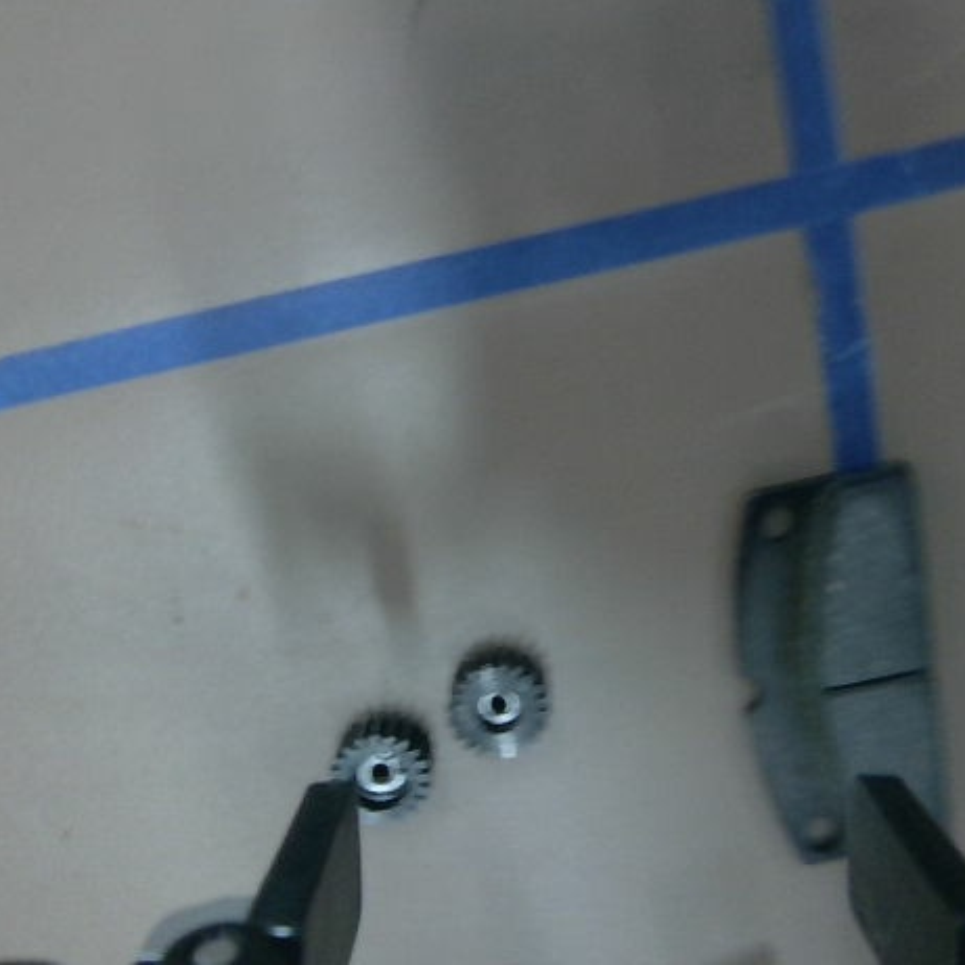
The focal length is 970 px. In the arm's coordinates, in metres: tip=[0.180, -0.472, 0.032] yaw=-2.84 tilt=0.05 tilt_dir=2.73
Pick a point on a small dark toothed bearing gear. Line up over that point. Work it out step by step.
Small dark toothed bearing gear: at (499, 704)
Where the gripper would land: (575, 701)
Error right in the image ≈ -0.016 m
Error up in the image ≈ 0.001 m
Image right, in the arm's axes = (cos(yaw), sin(yaw)) = (cos(-2.84), sin(-2.84)) = (-0.955, -0.297)
Image up, in the arm's axes = (-sin(yaw), cos(yaw)) = (0.297, -0.955)
Move = error right × image right + error up × image up = -0.016 × (-0.955, -0.297) + 0.001 × (0.297, -0.955) = (0.016, 0.004) m
New position = tip + move = (0.180, -0.472) + (0.016, 0.004) = (0.196, -0.468) m
Length of the move = √(0.016² + 0.004²) = 0.016 m
Lined up before the move (within 0.02 m)? 0.016 < 0.02, so yes
